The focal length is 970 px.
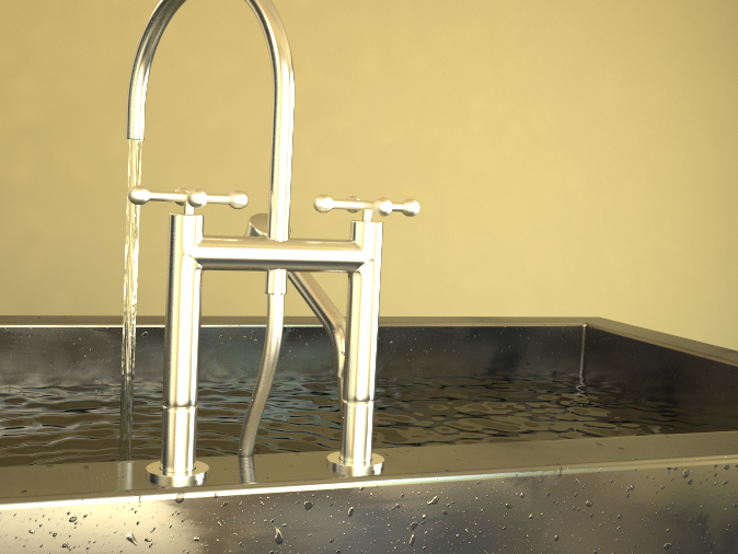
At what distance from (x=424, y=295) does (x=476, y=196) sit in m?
0.53

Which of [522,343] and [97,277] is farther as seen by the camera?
[97,277]

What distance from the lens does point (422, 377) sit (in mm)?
1939

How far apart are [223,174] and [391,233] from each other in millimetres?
812

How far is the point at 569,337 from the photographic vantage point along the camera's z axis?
205 cm

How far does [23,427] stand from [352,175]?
9.94ft

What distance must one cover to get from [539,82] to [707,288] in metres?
1.45

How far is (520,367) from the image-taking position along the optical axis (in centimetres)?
201

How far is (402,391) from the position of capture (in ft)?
5.96

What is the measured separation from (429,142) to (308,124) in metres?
0.58

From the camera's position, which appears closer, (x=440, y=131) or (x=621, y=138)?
(x=440, y=131)

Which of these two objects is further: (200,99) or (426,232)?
(426,232)

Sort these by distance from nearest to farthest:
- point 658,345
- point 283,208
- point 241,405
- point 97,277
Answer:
1. point 283,208
2. point 241,405
3. point 658,345
4. point 97,277

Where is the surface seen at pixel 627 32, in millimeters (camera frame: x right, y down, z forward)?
(1282, -1212, 4757)

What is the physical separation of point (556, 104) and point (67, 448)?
373 centimetres

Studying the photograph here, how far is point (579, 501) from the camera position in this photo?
3.08 ft

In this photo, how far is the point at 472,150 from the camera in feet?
14.9

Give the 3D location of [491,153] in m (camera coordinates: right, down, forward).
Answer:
(0.58, -0.58, 4.57)

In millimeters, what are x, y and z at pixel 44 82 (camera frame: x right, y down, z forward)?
(-1295, -776, 3894)

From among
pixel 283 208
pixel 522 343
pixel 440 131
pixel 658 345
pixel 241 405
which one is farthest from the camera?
pixel 440 131

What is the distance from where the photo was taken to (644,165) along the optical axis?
4864 millimetres

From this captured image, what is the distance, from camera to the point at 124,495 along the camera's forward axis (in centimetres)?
79

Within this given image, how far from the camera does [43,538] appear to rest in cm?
77
